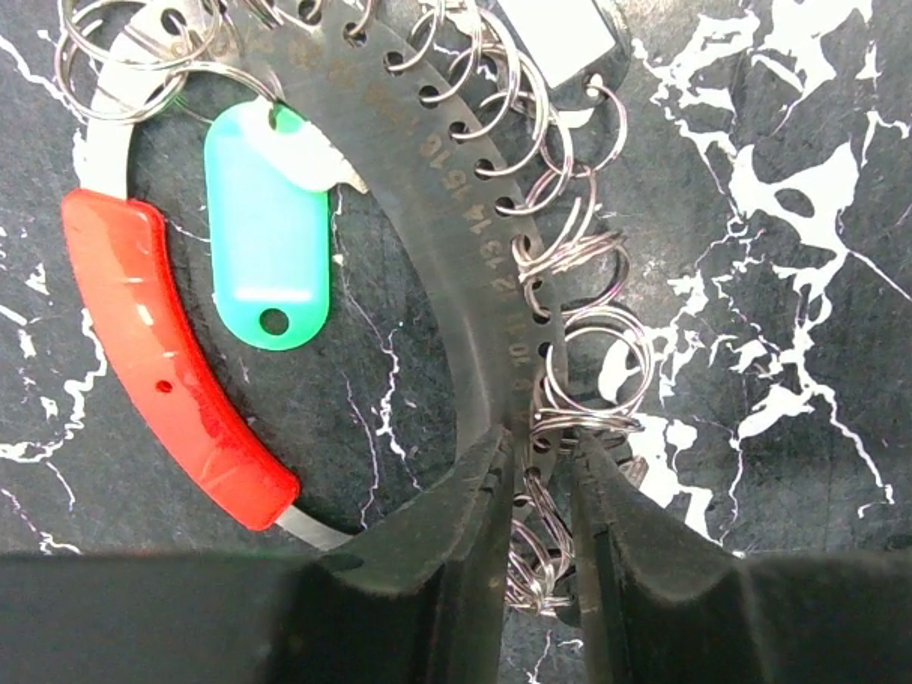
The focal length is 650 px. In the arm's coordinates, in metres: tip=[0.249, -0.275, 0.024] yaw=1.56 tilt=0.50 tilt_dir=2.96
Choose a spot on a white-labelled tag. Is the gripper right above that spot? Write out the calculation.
White-labelled tag: pixel (301, 154)
Going straight down, the gripper lands at: (537, 437)
Gap right in the image ≈ -0.045 m
Gap up in the image ≈ 0.065 m
Image right, in the arm's axes = (cos(yaw), sin(yaw)) = (cos(1.56), sin(1.56)) = (0.011, 1.000)
Image up, in the arm's axes = (-sin(yaw), cos(yaw)) = (-1.000, 0.011)
Move = gap right · image right + gap up · image up = -0.045 · (0.011, 1.000) + 0.065 · (-1.000, 0.011) = (-0.065, -0.044) m
Target = tip + move = (0.249, -0.275) + (-0.065, -0.044) = (0.184, -0.319) m
Distance to move = √((-0.065)² + (-0.044)²) = 0.078 m
Lined up (within 0.02 m)? 0.078 ≥ 0.02, so no
